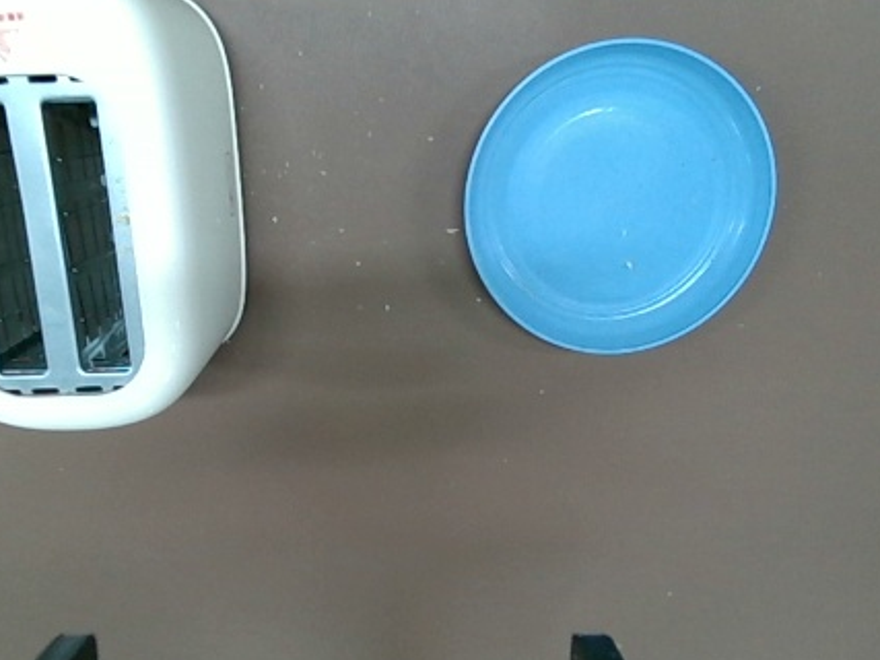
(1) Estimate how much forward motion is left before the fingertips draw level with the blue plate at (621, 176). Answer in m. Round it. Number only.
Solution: 0.37
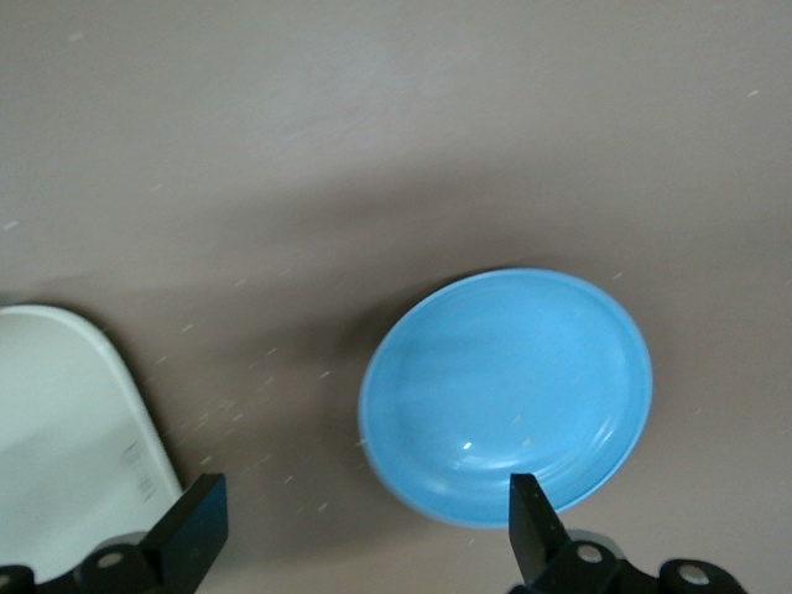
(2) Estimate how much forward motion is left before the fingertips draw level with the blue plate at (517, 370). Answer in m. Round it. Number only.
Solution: 0.18
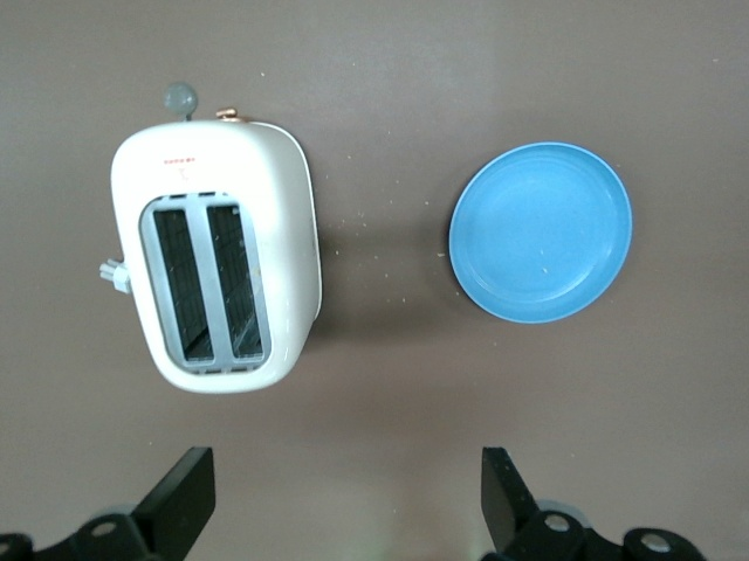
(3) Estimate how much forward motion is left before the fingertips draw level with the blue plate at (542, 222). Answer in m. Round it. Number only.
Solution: 0.35
